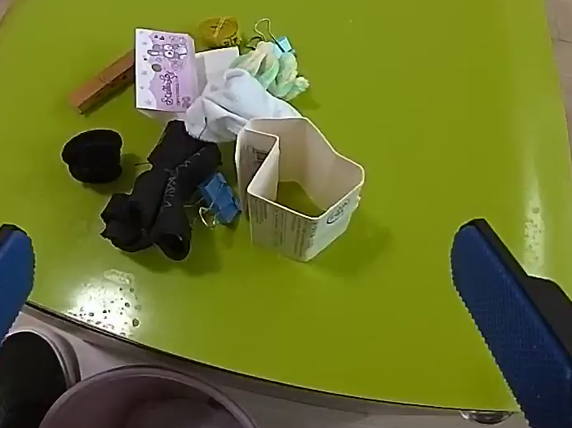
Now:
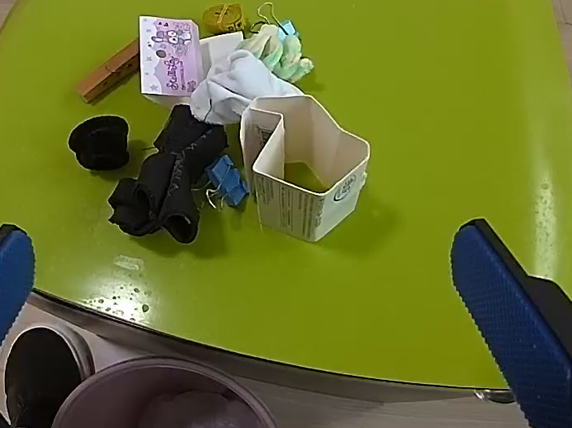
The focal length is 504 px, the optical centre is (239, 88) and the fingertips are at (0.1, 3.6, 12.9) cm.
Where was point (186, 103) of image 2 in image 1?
[180, 119]
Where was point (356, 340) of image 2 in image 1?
[345, 358]
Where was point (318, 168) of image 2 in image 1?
[311, 188]
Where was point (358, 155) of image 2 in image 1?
[352, 179]
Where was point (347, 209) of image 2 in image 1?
[339, 230]
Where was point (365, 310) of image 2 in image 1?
[354, 330]
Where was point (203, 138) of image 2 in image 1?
[197, 156]
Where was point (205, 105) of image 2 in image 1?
[199, 123]
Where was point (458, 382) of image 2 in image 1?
[443, 403]
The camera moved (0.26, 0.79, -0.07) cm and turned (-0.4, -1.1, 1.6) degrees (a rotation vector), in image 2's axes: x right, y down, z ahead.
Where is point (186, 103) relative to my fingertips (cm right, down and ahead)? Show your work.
Match in image 1: (180, 119)
Lens distortion: small
With the camera's turn undone = (180, 119) rotated by (0.4, 1.1, -1.6) degrees = (191, 117)
Shift in y = 117 - 103 = 14 px
Pixels from centre = 117 - 88 = 29 px
Depth = (focal length * move down - pixels from centre * move ahead) / shift = (504 * 0.79 - 29 * (-0.07)) / 14 = (398.16 - (-2.03)) / 14 = 400.19 / 14 = 28.6 cm
Right of the camera = (x - centre x) * depth / focal length = (186 - 239) * 28.6 / 504 = -3.0 cm
Down from the camera = (y - centre y) * depth / focal length = (103 - 88) * 28.6 / 504 = 0.9 cm
Offset = (right, down, depth) - fingertips = (-3.0, 0.9, 28.6) - (0.1, 3.6, 12.9) = (-3.1, -2.7, 15.7) cm
Would the fingertips close on that exact spot? no
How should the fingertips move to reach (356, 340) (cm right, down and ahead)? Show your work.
Match in image 1: (345, 358)
Lens distortion: too large to triangulate
Depth by eye ≈ 22.6 cm
Right of the camera ≈ 5.9 cm
Down from the camera ≈ 12.7 cm
Offset = (right, down, depth) - fingertips = (5.9, 12.7, 22.6) - (0.1, 3.6, 12.9) = (5.8, 9.1, 9.7) cm
Would the fingertips close on that exact spot? no
